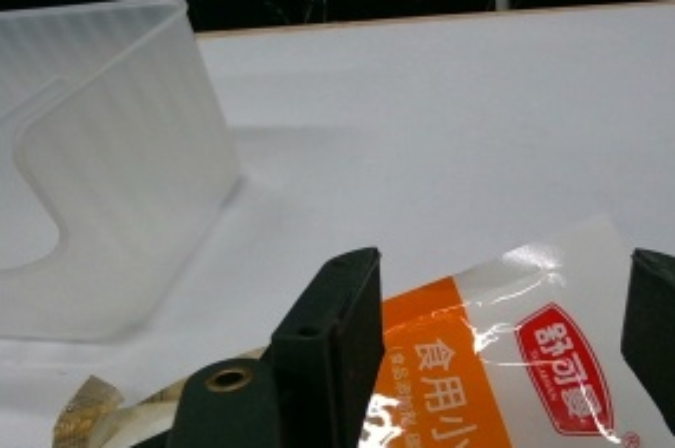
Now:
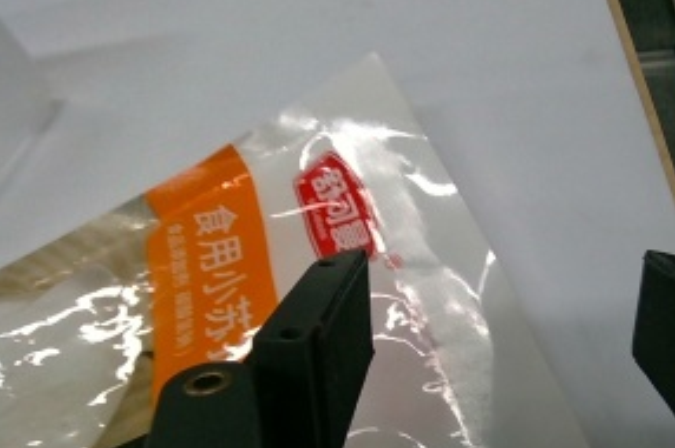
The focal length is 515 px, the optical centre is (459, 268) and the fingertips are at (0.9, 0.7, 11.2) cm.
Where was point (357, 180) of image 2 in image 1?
[584, 341]
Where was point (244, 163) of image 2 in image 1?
[460, 299]
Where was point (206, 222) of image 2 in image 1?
[426, 356]
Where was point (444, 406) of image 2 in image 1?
out of view
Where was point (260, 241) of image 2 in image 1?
[485, 389]
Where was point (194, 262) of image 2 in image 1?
[420, 400]
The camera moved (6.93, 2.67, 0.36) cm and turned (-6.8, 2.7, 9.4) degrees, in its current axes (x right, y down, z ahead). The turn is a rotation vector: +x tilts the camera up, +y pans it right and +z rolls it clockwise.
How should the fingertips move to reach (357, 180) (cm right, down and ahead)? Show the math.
Same point in image 1: (584, 341)
Lens distortion: small
Corrected for the turn = (584, 341) rotated by (6.8, -2.7, -9.4) degrees = (563, 260)
Disparity in x = 563 − 357 = 206 px
Pixels from centre = 563 − 459 = 104 px
Depth = (focal length × move right − pixels from centre × move ahead) / disparity = (515 × 6.93 − 104 × 0.36) / 206 = (3568.95 − 37.44) / 206 = 3531.51 / 206 = 17.1 cm
Right of the camera = (x − centre x) × depth / focal length = (357 − 459) × 17.1 / 515 = -3.4 cm
Down from the camera = (y − centre y) × depth / focal length = (180 − 268) × 17.1 / 515 = -2.9 cm
Offset = (right, down, depth) − fingertips = (-3.4, -2.9, 17.1) − (0.9, 0.7, 11.2) = (-4.3, -3.6, 5.9) cm
If I closed now, would that point be between the fingertips? no
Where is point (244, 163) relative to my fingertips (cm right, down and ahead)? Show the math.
Same point in image 1: (460, 299)
Lens distortion: small
Corrected for the turn = (460, 299) rotated by (6.8, -2.7, -9.4) degrees = (436, 239)
Disparity in x = 436 − 244 = 192 px
Pixels from centre = 436 − 459 = -23 px
Depth = (focal length × move right − pixels from centre × move ahead) / disparity = (515 × 6.93 − (-23) × 0.36) / 192 = (3568.95 − (-8.28)) / 192 = 3577.23 / 192 = 18.6 cm
Right of the camera = (x − centre x) × depth / focal length = (244 − 459) × 18.6 / 515 = -7.8 cm
Down from the camera = (y − centre y) × depth / focal length = (163 − 268) × 18.6 / 515 = -3.8 cm
Offset = (right, down, depth) − fingertips = (-7.8, -3.8, 18.6) − (0.9, 0.7, 11.2) = (-8.7, -4.5, 7.4) cm
If I closed now, would that point be between the fingertips? no
